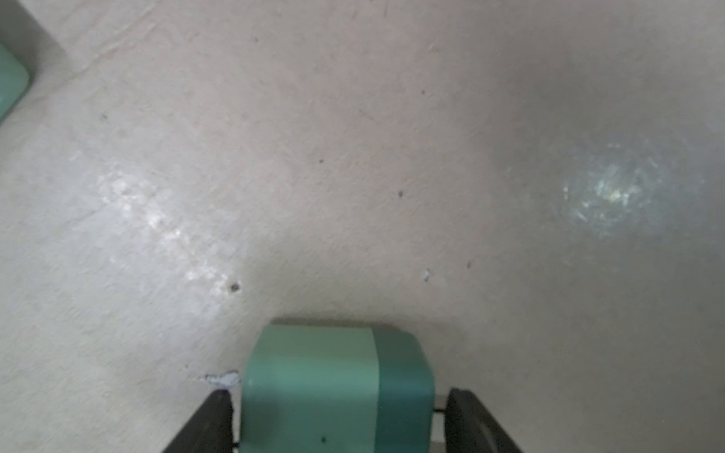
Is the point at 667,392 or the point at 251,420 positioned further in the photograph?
the point at 667,392

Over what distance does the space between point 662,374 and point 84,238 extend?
0.18 metres

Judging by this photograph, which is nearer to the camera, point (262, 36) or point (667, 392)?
point (262, 36)

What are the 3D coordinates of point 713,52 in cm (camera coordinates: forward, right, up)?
(11.5, 10.5, 4.9)

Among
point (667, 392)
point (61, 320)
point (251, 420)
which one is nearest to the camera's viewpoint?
point (251, 420)

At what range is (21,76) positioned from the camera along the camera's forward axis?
0.305 feet

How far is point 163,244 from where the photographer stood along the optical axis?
0.11m

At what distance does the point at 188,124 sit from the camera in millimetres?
104

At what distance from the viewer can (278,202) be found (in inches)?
4.30

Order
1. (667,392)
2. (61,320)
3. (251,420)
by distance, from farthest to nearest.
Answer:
(667,392), (61,320), (251,420)

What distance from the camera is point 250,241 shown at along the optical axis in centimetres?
11.0

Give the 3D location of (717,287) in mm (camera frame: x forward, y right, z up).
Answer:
(126, 111, -17)

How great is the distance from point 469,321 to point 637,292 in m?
0.05

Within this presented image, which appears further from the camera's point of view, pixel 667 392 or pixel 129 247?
pixel 667 392

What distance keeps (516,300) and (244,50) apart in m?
0.11

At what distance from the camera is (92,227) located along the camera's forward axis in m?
0.10

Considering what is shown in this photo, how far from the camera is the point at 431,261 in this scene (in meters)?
0.12

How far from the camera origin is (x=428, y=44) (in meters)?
0.11

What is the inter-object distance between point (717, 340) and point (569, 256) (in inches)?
2.19

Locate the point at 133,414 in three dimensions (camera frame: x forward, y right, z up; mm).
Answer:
(113, -69, -52)

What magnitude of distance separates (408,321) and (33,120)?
0.395ft

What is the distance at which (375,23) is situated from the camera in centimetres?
10.5
